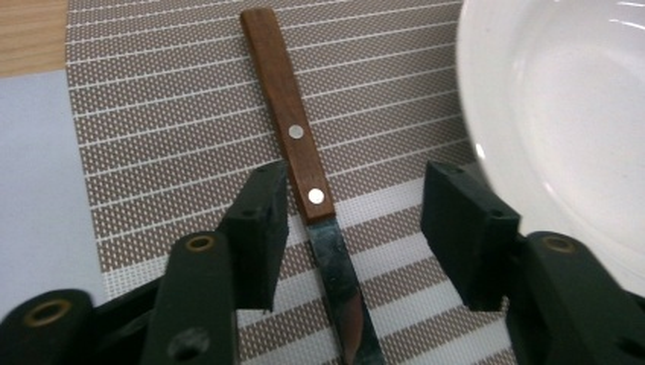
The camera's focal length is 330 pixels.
<question>Is the spot at 522,271 more in the foreground than the spot at 87,114? Return a boolean.</question>
<answer>true</answer>
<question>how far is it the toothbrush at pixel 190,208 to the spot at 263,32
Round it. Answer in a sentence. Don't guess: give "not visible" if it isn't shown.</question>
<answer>not visible</answer>
<question>Say whether the knife is located less than 310 mm from the camera that shot this. Return a boolean. Don't guess: give "not visible" if it isn't shown.</question>
<answer>true</answer>
